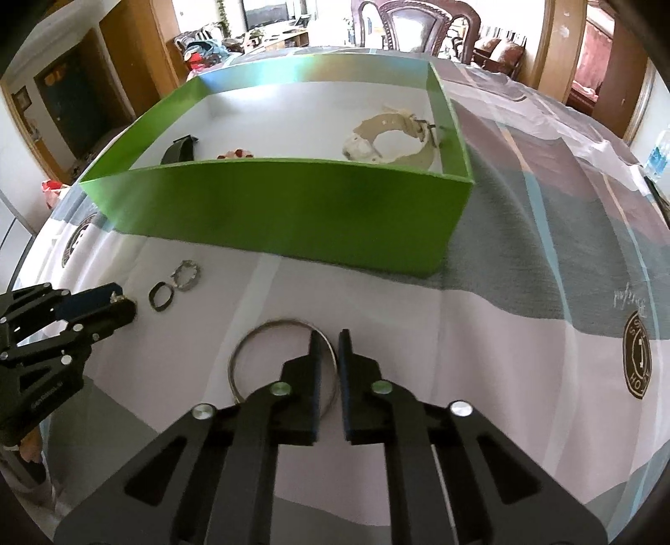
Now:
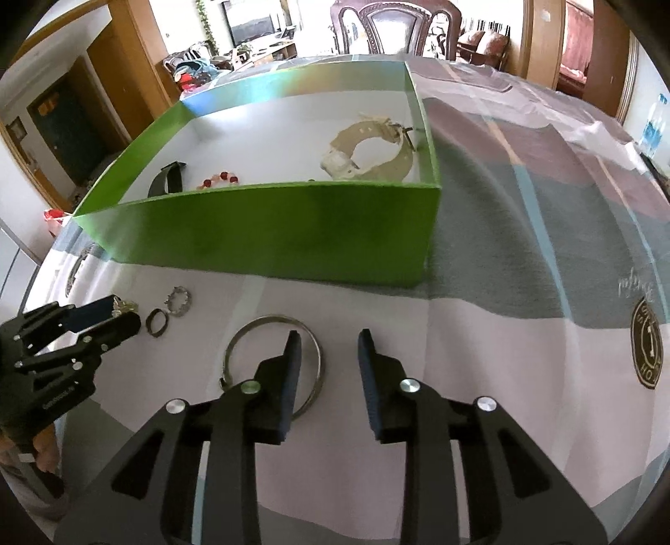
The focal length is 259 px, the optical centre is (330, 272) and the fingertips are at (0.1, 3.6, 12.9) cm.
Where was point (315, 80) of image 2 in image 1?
[336, 68]
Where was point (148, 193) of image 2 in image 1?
[161, 162]
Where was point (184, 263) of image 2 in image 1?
[193, 237]
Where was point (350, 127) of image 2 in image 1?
[373, 117]
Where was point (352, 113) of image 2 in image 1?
[376, 105]
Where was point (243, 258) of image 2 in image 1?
[257, 235]
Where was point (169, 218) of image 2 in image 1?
[181, 188]
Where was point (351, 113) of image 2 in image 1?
[374, 104]
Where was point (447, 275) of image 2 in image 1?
[459, 268]
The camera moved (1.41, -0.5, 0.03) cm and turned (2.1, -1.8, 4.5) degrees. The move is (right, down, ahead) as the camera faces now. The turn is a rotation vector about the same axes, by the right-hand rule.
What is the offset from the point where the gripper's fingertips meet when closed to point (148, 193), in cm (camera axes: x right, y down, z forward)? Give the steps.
Match in image 1: (161, 162)
Lens distortion: too large to triangulate
Depth ≈ 18.0 cm
Right of the camera ≈ -16.2 cm
Down from the camera ≈ -7.0 cm
Offset = (right, down, depth) - fingertips = (-16.2, -7.0, 18.0) - (0.1, 3.6, 12.9) = (-16.3, -10.6, 5.1) cm
Between the fingers? no
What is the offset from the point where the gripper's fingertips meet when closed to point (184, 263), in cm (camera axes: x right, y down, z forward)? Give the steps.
Match in image 1: (193, 237)
Lens distortion: too large to triangulate
Depth ≈ 16.6 cm
Right of the camera ≈ -10.6 cm
Down from the camera ≈ -0.7 cm
Offset = (right, down, depth) - fingertips = (-10.6, -0.7, 16.6) - (0.1, 3.6, 12.9) = (-10.7, -4.3, 3.7) cm
Between the fingers? no
